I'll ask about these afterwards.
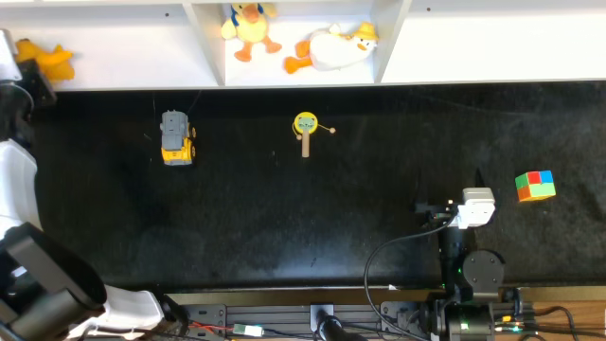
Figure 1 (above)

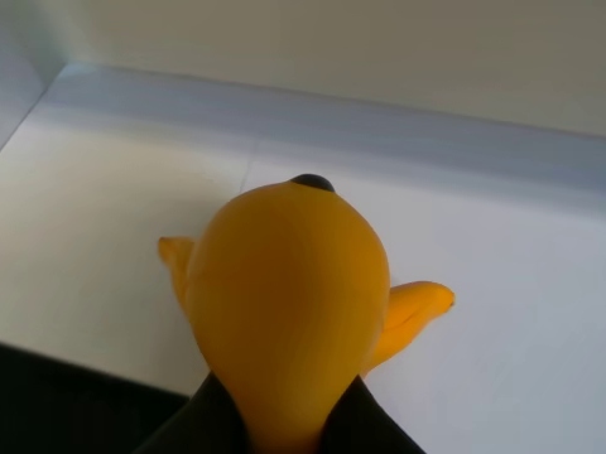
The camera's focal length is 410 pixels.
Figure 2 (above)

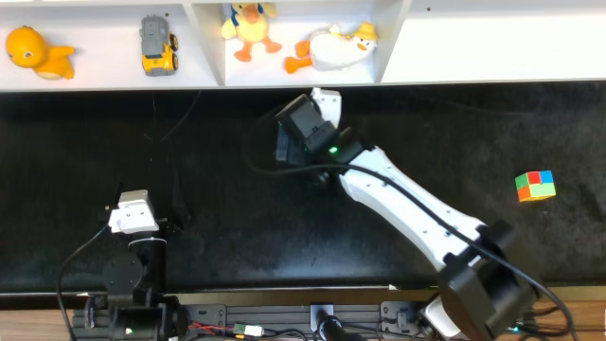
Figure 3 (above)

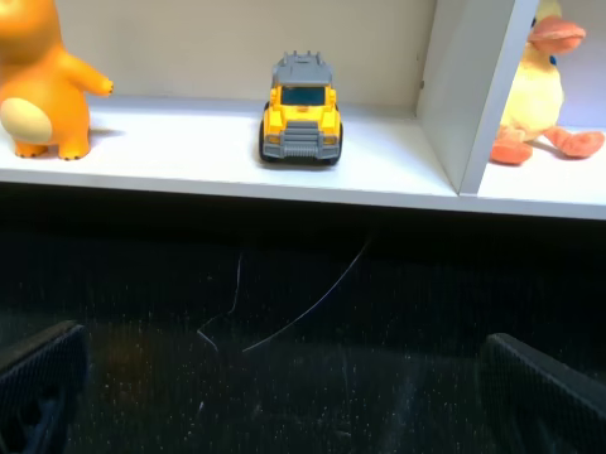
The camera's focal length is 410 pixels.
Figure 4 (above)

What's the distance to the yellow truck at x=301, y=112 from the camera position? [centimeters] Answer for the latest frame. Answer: Around 29.2cm
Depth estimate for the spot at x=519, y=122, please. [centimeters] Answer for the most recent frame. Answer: Around 35.0cm
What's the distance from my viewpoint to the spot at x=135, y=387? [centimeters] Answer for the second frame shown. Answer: Around 17.7cm
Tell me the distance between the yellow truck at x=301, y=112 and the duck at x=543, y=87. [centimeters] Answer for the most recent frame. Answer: Around 19.9cm
